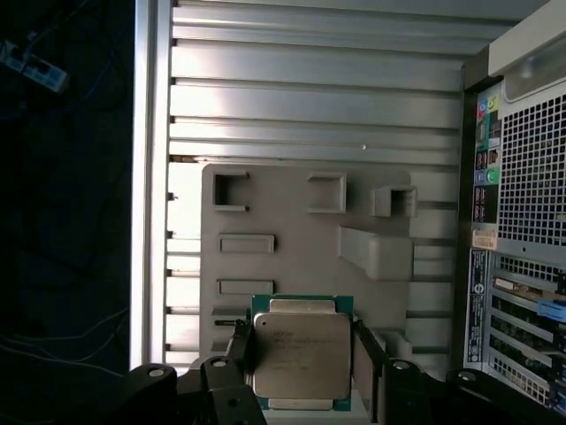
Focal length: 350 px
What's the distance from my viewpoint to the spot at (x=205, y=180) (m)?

roughly 0.358m

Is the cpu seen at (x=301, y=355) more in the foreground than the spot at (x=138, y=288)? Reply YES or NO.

YES

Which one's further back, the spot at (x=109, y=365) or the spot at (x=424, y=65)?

the spot at (x=109, y=365)

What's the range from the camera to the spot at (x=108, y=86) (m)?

roughly 1.162m

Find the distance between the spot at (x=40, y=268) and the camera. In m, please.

roughly 1.172m

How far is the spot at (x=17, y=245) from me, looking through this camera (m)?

roughly 1.164m

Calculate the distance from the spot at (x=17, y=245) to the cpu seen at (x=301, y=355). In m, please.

roughly 1.354m

